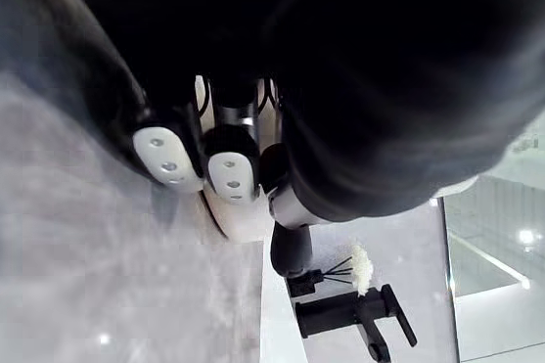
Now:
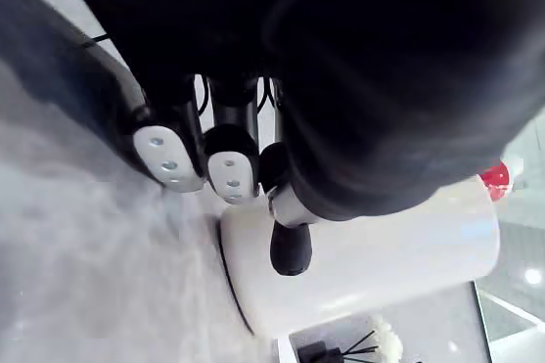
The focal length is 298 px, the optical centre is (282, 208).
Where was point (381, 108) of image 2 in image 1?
on the gripper
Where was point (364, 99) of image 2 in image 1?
on the gripper
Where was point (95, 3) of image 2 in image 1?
on the gripper
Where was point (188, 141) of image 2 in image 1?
on the gripper
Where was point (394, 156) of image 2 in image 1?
on the gripper
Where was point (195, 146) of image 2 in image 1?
on the gripper
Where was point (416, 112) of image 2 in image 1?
on the gripper
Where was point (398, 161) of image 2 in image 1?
on the gripper
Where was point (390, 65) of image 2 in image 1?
on the gripper
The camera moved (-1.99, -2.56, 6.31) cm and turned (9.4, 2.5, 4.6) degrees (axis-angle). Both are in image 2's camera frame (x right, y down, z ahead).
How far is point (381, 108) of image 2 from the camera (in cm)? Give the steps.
Match in image 1: it moves with the camera, so can't triangulate
Depth ≈ 5.3 cm
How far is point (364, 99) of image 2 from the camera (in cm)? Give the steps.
Match in image 1: it moves with the camera, so can't triangulate
Depth ≈ 5.4 cm
